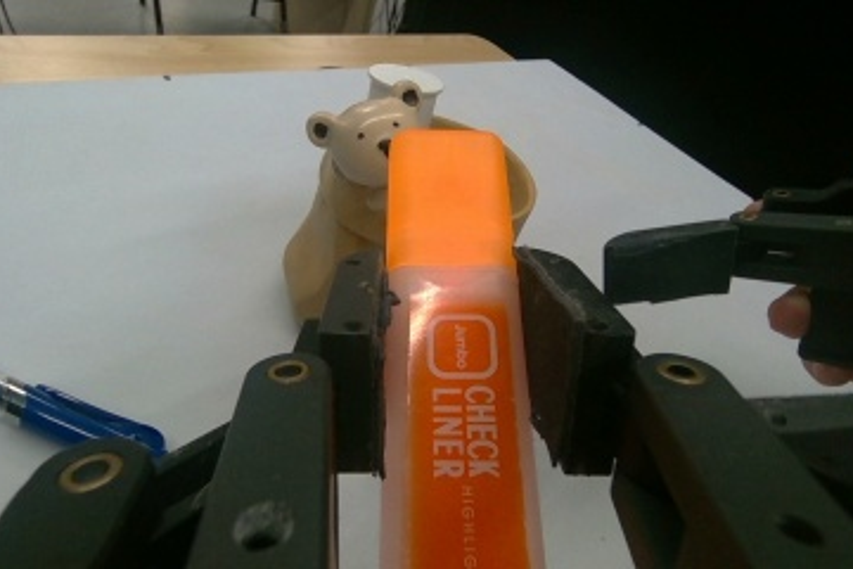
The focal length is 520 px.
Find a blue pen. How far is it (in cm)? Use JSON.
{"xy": [36, 408], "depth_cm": 15.4}
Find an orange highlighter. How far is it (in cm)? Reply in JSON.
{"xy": [458, 506], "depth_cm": 7.4}
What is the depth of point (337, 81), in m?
0.38
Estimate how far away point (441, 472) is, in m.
0.08
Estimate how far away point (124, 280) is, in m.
0.21
